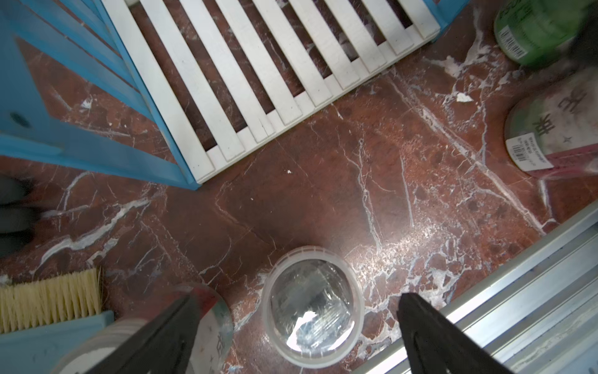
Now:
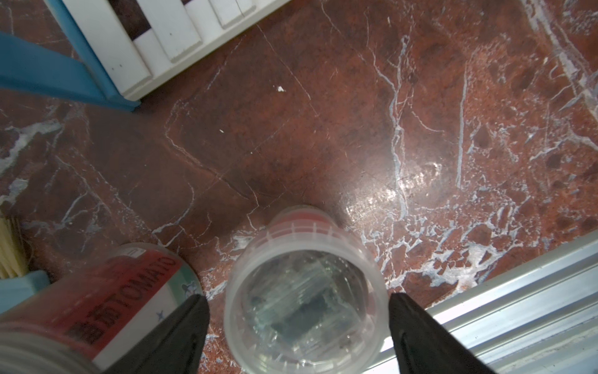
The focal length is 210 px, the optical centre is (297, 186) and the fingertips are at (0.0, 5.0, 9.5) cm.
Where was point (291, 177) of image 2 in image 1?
[298, 227]
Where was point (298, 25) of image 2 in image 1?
[298, 137]
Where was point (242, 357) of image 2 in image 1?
[273, 342]
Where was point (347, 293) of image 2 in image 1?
[338, 291]
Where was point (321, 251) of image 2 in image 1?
[319, 260]
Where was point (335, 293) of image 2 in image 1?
[331, 291]
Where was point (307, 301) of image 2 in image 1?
[313, 297]
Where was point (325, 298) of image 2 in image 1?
[324, 295]
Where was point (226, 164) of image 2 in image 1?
[254, 220]
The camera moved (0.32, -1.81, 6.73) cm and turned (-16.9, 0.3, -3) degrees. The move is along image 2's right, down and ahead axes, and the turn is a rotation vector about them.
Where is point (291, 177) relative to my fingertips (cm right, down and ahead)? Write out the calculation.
In image 1: (298, 227)
Lens distortion: small, but non-square pixels can throw off triangulation
Depth: about 13.9 cm
Right of the camera = (x - centre x) * depth / focal length = (291 - 297) * 13.9 / 210 = -0.4 cm
Down from the camera = (y - centre y) * depth / focal length = (177 - 186) * 13.9 / 210 = -0.6 cm
Offset = (right, down, depth) - fingertips = (-0.4, -0.6, 13.9) - (0.0, 5.0, 9.5) = (-0.4, -5.6, 4.4) cm
Is that point where the fingertips would close? no
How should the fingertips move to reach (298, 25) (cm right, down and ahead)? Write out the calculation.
In image 1: (298, 137)
Lens distortion: small, but non-square pixels can throw off triangulation
Depth: about 12.2 cm
Right of the camera: about 0.0 cm
Down from the camera: about -8.8 cm
Offset = (right, down, depth) - fingertips = (0.0, -8.8, 12.2) - (0.0, 5.0, 9.5) = (0.0, -13.8, 2.7) cm
Is that point where the fingertips would close? no
